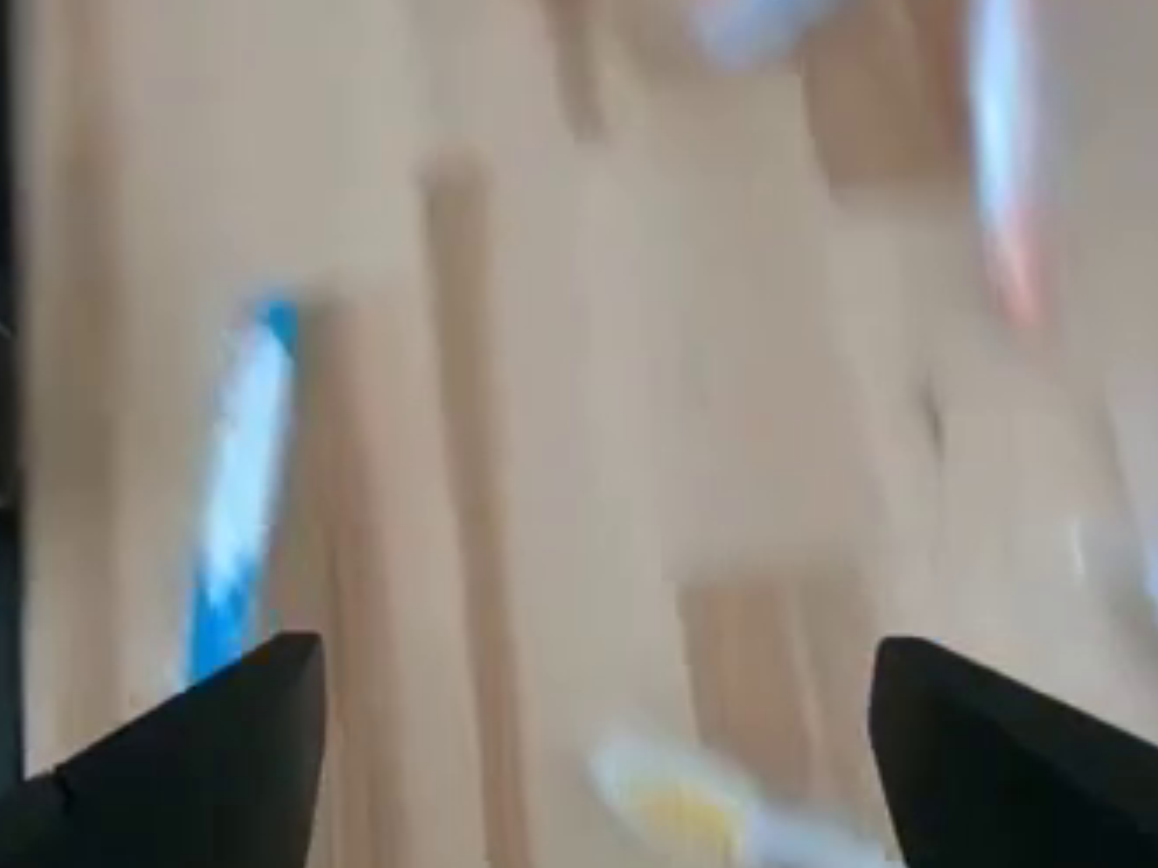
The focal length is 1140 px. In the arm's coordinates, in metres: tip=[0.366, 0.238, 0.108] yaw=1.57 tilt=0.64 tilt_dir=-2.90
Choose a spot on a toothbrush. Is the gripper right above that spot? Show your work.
Toothbrush: at (676, 792)
Where the gripper would land: (653, 735)
Offset right in the image ≈ 0.004 m
Offset up in the image ≈ -0.011 m
Image right, in the arm's axes = (cos(yaw), sin(yaw)) = (cos(1.57), sin(1.57)) = (0.001, 1.000)
Image up, in the arm's axes = (-sin(yaw), cos(yaw)) = (-1.000, 0.001)
Move = offset right × image right + offset up × image up = 0.004 × (0.001, 1.000) + (-0.011) × (-1.000, 0.001) = (0.011, 0.004) m
Goal = tip + move = (0.366, 0.238) + (0.011, 0.004) = (0.377, 0.242) m
Length of the move = √(0.011² + 0.004²) = 0.012 m
Lined up (within 0.02 m)? 0.012 < 0.02, so yes
